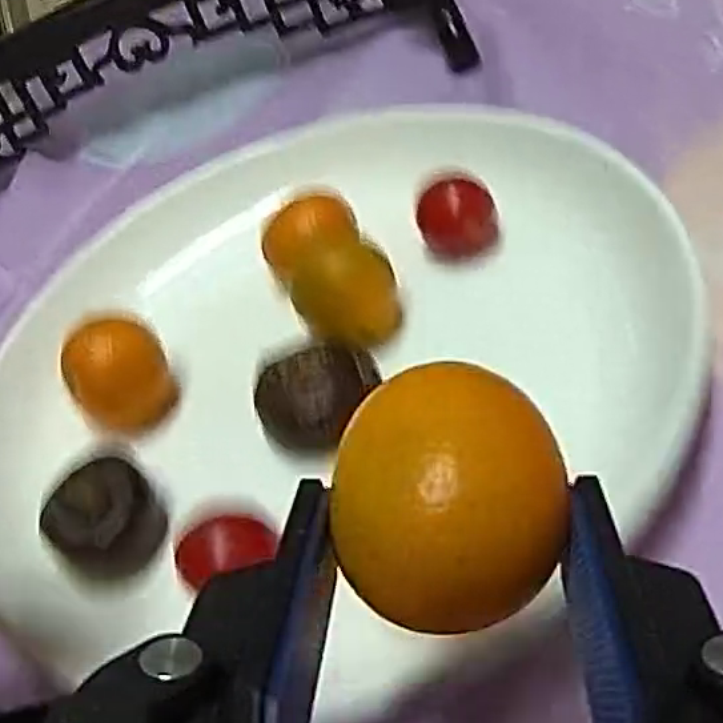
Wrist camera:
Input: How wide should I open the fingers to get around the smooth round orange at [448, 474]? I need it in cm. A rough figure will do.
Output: 3
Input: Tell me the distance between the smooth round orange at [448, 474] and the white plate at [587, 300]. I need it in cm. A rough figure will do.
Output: 16
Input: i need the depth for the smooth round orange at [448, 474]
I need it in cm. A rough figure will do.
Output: 11
